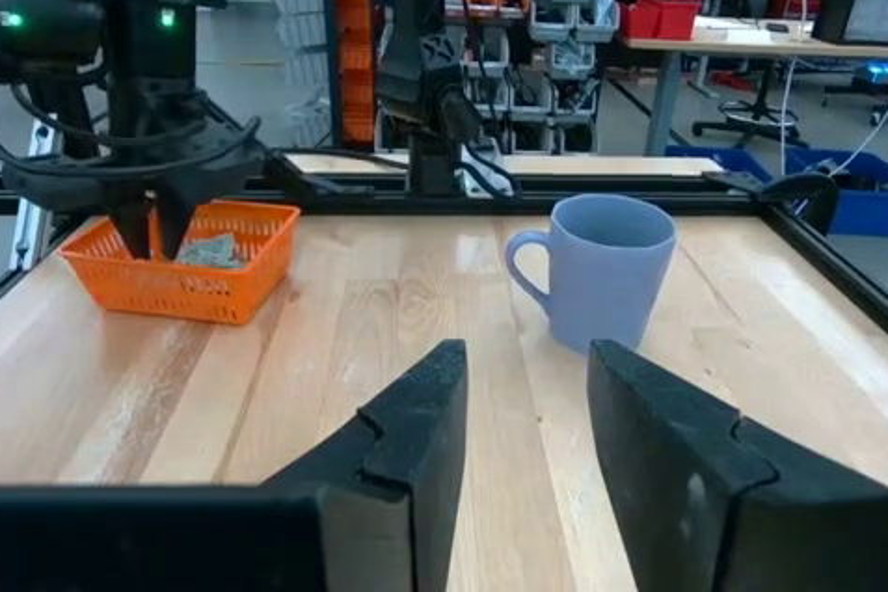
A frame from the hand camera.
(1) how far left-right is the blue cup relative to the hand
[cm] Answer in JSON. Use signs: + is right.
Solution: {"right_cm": 8.5}
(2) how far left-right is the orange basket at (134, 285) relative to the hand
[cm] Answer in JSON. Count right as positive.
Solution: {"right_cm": -25.8}
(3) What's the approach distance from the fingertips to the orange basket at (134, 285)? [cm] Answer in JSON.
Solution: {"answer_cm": 31.5}
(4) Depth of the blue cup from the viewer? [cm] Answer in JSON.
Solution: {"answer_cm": 40.5}
